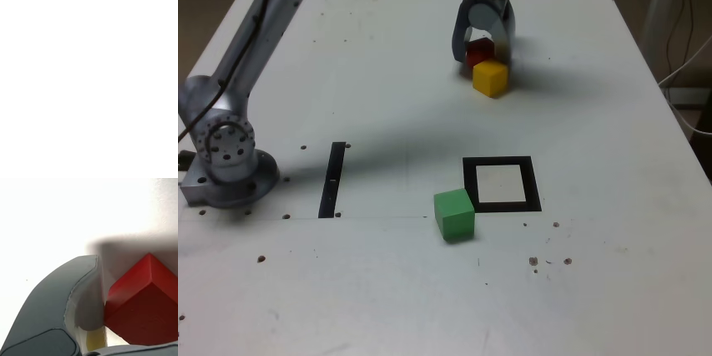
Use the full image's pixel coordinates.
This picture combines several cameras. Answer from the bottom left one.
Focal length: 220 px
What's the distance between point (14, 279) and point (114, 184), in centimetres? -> I get 11.3 centimetres.
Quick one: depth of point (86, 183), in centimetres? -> Depth: 13.6 centimetres.
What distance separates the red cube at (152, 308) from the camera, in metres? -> Its depth is about 0.115 metres.
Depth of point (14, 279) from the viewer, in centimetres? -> About 19.0 centimetres from the camera.
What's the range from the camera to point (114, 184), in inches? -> Close to 5.2 inches.
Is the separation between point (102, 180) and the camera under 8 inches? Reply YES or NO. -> YES.
